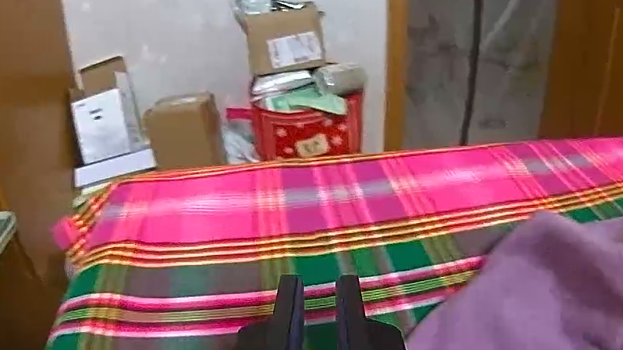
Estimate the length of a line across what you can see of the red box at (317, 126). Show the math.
Actual size ≈ 26.3 cm
Opposite edges: (254, 134), (361, 122)
Size in the image = √((361 − 254)² + (134 − 122)²) = 108 px
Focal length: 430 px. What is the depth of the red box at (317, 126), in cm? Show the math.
Depth = focal length × actual size ÷ size in the image = 430 × 26.3 ÷ 108 = 104.7 cm
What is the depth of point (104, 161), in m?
1.056
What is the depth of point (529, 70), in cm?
158.9
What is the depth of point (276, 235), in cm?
37.0
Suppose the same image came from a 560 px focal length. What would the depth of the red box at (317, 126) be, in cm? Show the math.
Depth = focal length × actual size ÷ size in the image = 560 × 26.3 ÷ 108 = 136.4 cm
